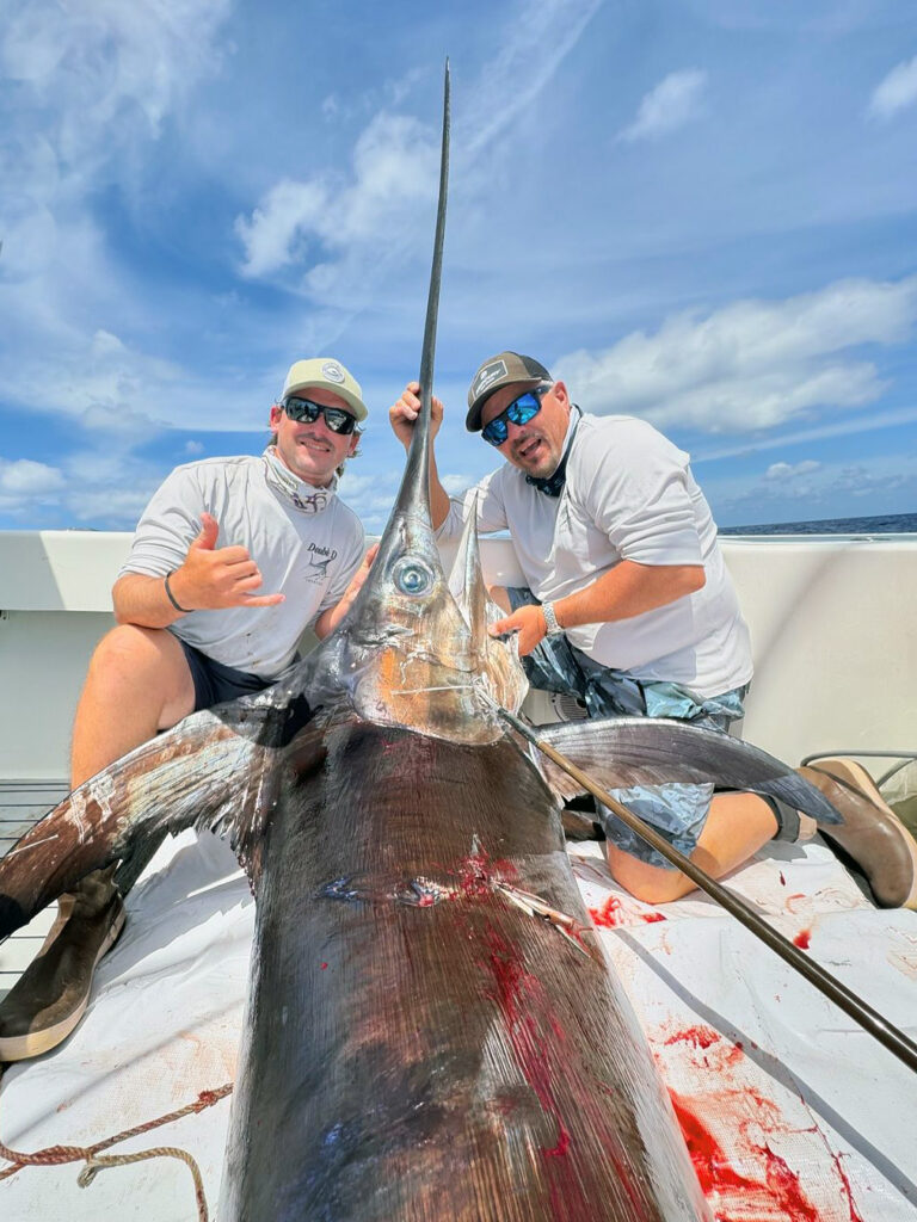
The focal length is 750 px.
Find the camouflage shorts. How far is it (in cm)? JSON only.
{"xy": [635, 702], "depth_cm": 131.1}
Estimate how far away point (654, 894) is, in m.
1.106
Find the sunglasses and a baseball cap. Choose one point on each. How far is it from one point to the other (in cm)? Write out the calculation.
Sunglasses: at (318, 409), depth ≈ 137.2 cm
Baseball cap: at (326, 380), depth ≈ 135.1 cm
Gap across the image ≈ 5.1 cm
Depth gap = 137.2 - 135.1 = 2.1 cm
Distance = √(gap across the image² + depth gap²) = √(5.1² + 2.1²) = 5.5 cm
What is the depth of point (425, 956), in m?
0.624
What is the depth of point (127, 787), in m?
0.915
